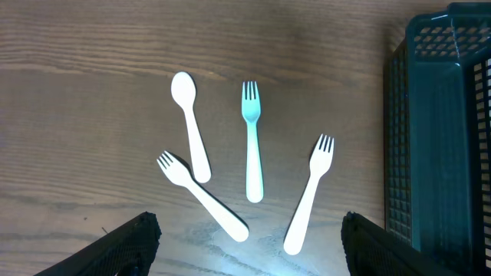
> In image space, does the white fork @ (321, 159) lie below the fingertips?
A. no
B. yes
A
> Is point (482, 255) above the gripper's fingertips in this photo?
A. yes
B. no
B
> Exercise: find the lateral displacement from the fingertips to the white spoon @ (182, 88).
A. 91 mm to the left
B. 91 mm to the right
A
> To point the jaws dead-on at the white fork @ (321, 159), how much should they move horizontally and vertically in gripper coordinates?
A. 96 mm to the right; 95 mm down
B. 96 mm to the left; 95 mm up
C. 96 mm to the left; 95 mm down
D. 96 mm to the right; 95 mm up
A
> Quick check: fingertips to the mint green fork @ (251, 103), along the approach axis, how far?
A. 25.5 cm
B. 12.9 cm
A
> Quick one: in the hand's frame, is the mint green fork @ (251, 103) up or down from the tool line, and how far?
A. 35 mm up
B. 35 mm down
B
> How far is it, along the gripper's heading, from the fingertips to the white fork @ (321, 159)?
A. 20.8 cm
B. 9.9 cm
A
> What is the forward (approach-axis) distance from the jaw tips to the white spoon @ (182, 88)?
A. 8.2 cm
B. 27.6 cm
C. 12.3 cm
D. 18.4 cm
B
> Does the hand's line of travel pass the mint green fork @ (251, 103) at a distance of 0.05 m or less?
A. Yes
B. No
A
